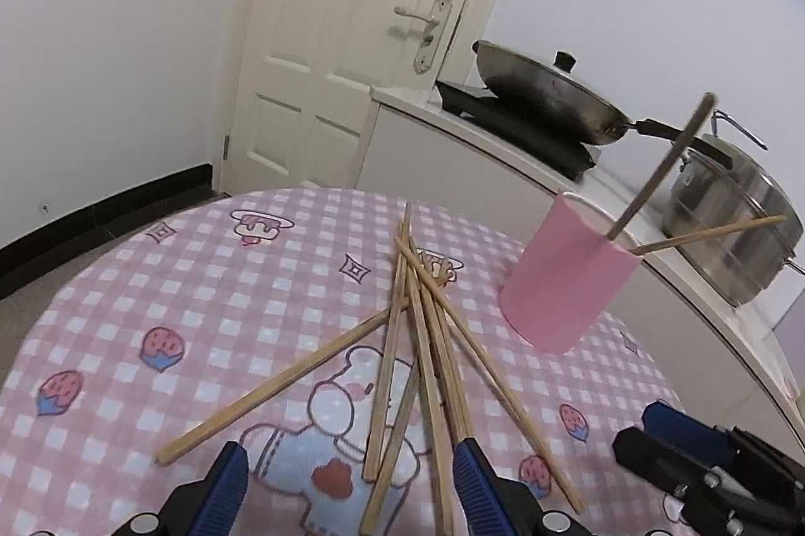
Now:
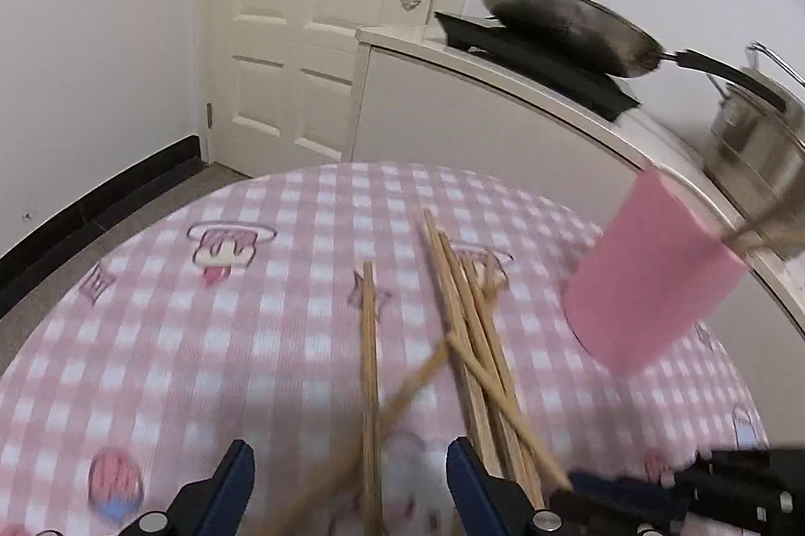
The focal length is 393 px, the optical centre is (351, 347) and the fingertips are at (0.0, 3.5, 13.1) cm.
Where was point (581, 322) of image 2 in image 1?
[510, 309]
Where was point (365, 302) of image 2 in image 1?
[351, 272]
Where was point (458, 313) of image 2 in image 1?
[415, 289]
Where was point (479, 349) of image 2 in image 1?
[428, 312]
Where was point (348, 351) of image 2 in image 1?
[337, 295]
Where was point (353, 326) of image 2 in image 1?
[341, 283]
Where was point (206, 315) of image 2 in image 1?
[243, 262]
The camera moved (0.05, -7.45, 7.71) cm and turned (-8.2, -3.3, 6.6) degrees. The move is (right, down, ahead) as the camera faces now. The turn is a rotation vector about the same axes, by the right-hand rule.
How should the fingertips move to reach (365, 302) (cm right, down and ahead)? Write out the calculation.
Match in image 1: (351, 272)
Lens distortion: small
With the camera's turn undone = (351, 272) rotated by (8.2, 3.3, -6.6) degrees = (362, 211)
Parallax in y = 211 - 302 = -91 px
Pixels from centre = 211 - 347 = -136 px
Depth = (focal length × move down - pixels from centre × move ahead) / parallax = (393 × (-7.45) - (-136) × 7.71) / (-91) = (-2927.85 - (-1048.56)) / (-91) = -1879.29 / (-91) = 20.7 cm
Right of the camera = (x - centre x) × depth / focal length = (365 - 351) × 20.7 / 393 = 0.7 cm
Down from the camera = (y - centre y) × depth / focal length = (302 - 347) × 20.7 / 393 = -2.4 cm
From the fingertips = (right, down, depth) - fingertips = (0.7, -2.4, 20.7) - (0.0, 3.5, 13.1) = (0.7, -5.9, 7.6) cm
Would closing now pinch that exact spot? no
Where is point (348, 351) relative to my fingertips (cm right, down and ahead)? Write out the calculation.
Match in image 1: (337, 295)
Lens distortion: small
With the camera's turn undone = (337, 295) rotated by (8.2, 3.3, -6.6) degrees = (350, 237)
Parallax in y = 237 - 351 = -114 px
Pixels from centre = 237 - 347 = -110 px
Depth = (focal length × move down - pixels from centre × move ahead) / parallax = (393 × (-7.45) - (-110) × 7.71) / (-114) = (-2927.85 - (-848.1)) / (-114) = -2079.75 / (-114) = 18.2 cm
Right of the camera = (x - centre x) × depth / focal length = (348 - 351) × 18.2 / 393 = -0.1 cm
Down from the camera = (y - centre y) × depth / focal length = (351 - 347) × 18.2 / 393 = 0.2 cm
From the fingertips = (right, down, depth) - fingertips = (-0.1, 0.2, 18.2) - (0.0, 3.5, 13.1) = (-0.1, -3.3, 5.1) cm
Would closing now pinch that exact spot? no
